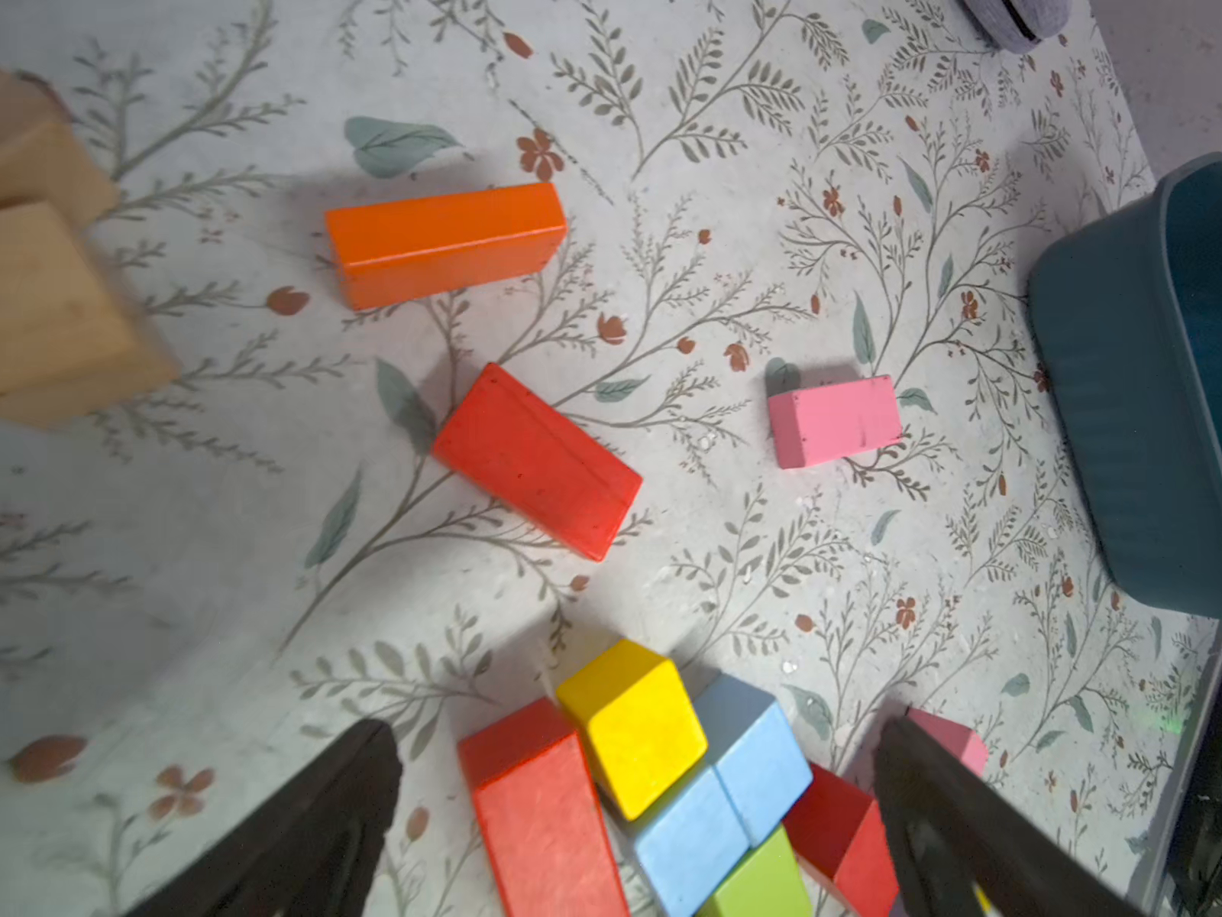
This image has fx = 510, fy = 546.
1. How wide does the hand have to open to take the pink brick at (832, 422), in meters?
0.03 m, roughly.
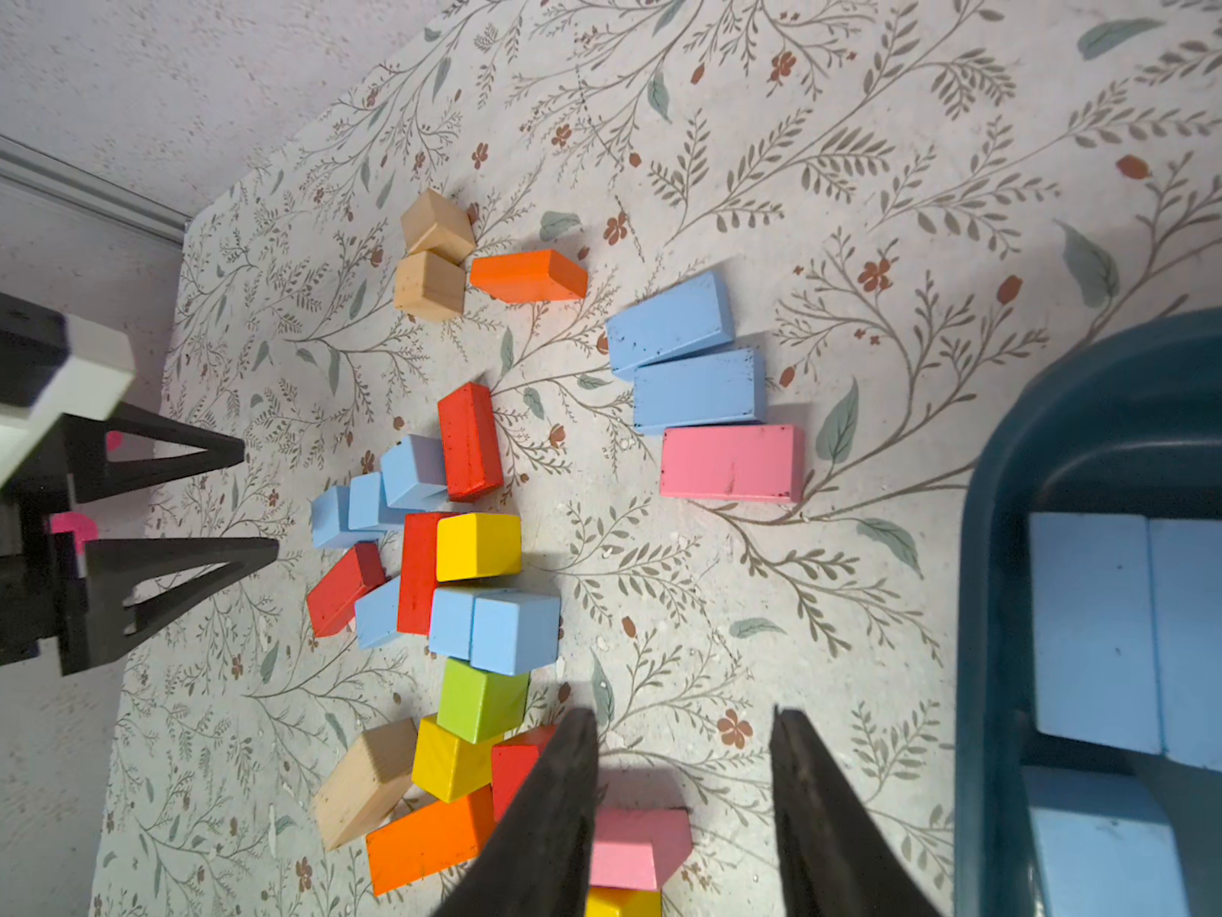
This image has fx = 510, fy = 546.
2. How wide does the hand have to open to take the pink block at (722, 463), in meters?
0.03 m, roughly.
